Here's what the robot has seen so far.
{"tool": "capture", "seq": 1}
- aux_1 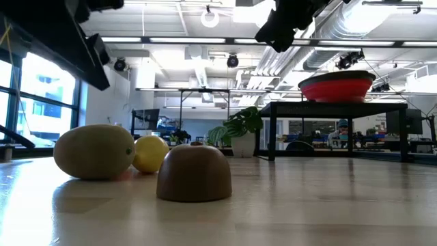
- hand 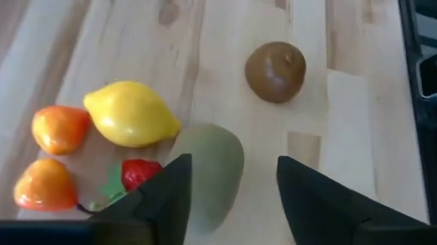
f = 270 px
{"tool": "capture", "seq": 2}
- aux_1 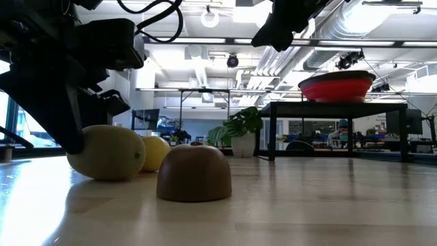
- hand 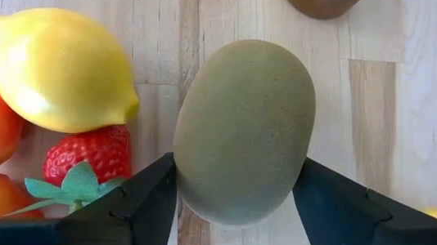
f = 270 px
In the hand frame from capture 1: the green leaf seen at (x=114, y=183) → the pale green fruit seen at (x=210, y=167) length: 0.059 meters
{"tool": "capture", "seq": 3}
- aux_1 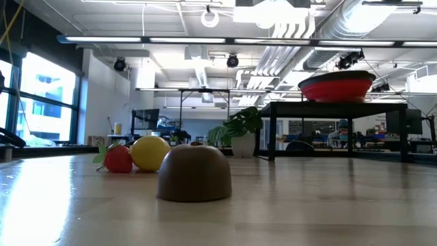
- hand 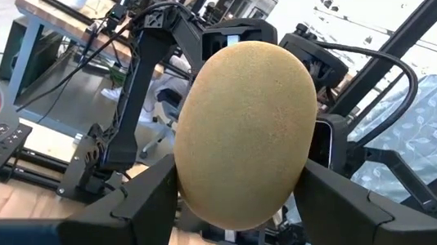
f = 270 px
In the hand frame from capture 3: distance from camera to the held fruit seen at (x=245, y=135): 0.084 meters
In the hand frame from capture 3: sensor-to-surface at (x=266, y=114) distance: 0.084 meters
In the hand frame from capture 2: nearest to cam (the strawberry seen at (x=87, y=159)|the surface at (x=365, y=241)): the surface at (x=365, y=241)
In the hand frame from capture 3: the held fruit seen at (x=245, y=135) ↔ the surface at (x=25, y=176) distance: 0.598 meters
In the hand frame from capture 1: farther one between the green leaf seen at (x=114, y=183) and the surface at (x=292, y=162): the green leaf seen at (x=114, y=183)
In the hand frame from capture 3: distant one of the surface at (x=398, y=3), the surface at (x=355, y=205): the surface at (x=398, y=3)
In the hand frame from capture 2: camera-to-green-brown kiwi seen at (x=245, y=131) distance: 0.085 meters
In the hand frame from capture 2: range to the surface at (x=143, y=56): 0.124 meters
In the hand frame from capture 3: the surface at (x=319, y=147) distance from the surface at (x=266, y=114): 0.152 meters
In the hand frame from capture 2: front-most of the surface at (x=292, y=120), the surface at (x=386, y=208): the surface at (x=386, y=208)
